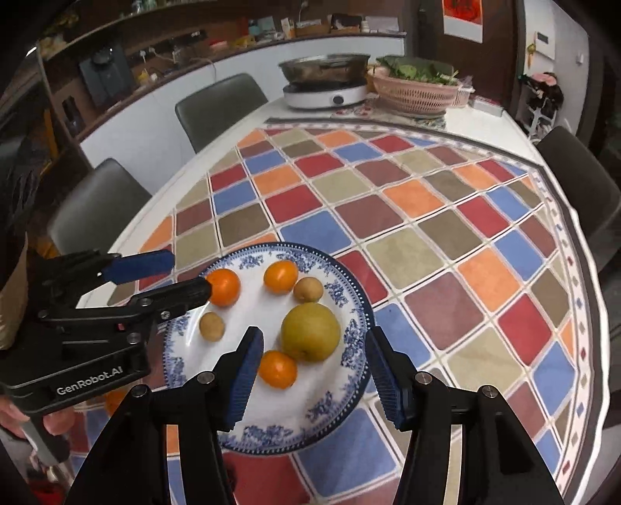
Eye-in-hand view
the spot at column 213, row 97 camera range ... 24.9 inches
farther from lens, the spot at column 237, row 113 or the spot at column 196, row 360 ... The spot at column 237, row 113
Distance (the spot at column 196, row 360, the spot at column 349, row 166) ... 13.7 inches
